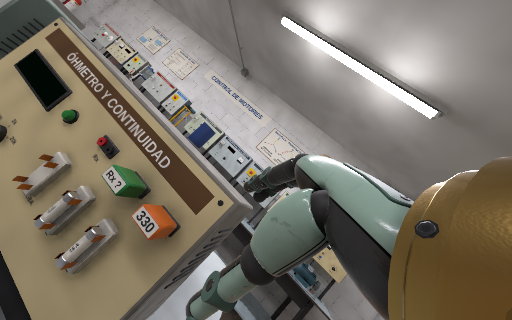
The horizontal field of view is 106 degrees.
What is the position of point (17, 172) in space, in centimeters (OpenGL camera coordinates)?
(-35.1, -1.8, -28.6)

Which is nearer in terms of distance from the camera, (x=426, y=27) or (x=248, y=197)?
(x=426, y=27)

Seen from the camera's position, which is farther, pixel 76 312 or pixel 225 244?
pixel 225 244

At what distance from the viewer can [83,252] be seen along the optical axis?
0.760 feet

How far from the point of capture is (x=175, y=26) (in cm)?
390.3

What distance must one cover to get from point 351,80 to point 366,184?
213.7 centimetres

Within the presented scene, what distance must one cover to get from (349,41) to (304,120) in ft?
4.949

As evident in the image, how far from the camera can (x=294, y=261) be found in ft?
0.252

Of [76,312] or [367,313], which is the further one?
[367,313]

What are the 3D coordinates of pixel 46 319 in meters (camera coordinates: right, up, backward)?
(-0.244, -0.185, -0.226)

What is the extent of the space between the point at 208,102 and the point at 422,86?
9.213 feet

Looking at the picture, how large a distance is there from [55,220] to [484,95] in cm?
197.1

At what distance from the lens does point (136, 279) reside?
0.749 ft

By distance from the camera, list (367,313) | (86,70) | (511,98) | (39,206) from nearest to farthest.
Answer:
1. (39,206)
2. (86,70)
3. (511,98)
4. (367,313)

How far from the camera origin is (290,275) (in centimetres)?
186.8

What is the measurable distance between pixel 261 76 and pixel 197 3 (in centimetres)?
141.6

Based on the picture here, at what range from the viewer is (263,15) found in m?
2.087

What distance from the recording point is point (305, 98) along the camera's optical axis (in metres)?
2.662

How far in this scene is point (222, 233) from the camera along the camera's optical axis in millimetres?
306

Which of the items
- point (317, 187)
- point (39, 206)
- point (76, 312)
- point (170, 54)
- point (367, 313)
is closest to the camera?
point (317, 187)

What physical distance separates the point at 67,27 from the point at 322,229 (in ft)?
1.812

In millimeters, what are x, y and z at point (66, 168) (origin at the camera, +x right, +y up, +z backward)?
(-269, -12, -276)

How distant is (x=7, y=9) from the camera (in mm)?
406
